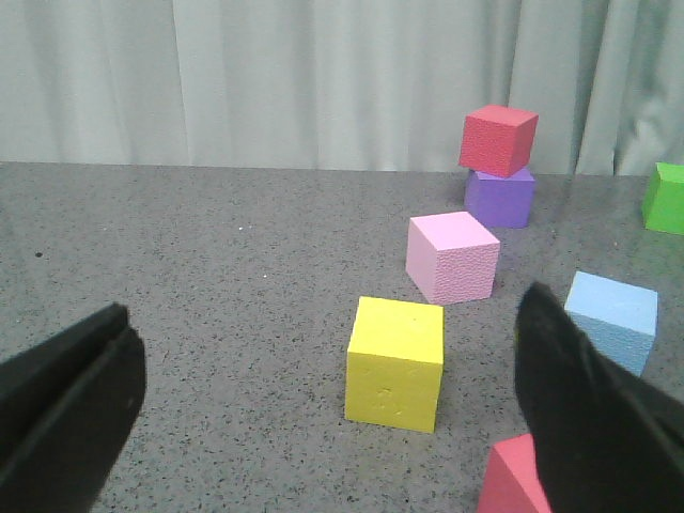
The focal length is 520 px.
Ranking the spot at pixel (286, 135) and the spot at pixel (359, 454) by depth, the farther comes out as the spot at pixel (286, 135).
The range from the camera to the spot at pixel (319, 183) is 71 centimeters.
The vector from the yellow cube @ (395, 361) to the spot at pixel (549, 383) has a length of 24 centimeters.
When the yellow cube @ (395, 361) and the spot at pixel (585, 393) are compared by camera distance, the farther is the yellow cube @ (395, 361).
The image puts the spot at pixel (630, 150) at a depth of 74 centimeters.
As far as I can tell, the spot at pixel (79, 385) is 7 centimeters from the camera.
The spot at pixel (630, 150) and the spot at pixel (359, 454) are 62 centimeters apart.
